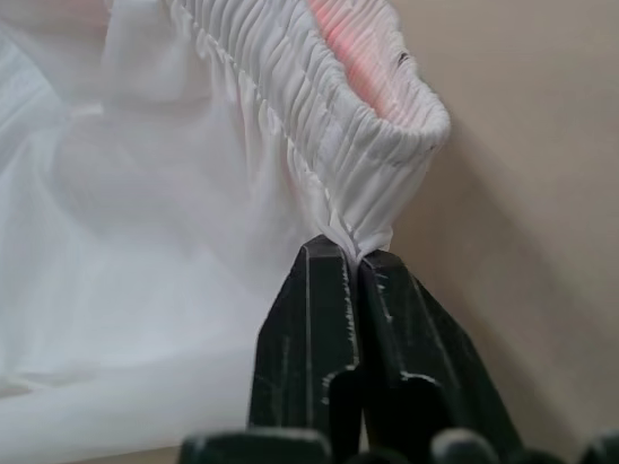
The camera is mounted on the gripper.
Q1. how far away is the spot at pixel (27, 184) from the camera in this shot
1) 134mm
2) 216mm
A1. 2) 216mm

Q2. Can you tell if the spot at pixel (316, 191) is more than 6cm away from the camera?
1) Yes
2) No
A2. 1) Yes

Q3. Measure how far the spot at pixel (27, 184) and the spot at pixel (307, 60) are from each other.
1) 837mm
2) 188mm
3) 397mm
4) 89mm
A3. 2) 188mm

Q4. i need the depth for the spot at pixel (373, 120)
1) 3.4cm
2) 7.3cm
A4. 2) 7.3cm

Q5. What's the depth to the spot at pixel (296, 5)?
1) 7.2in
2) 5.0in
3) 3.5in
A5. 3) 3.5in

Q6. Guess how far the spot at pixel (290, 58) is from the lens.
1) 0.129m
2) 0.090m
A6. 2) 0.090m

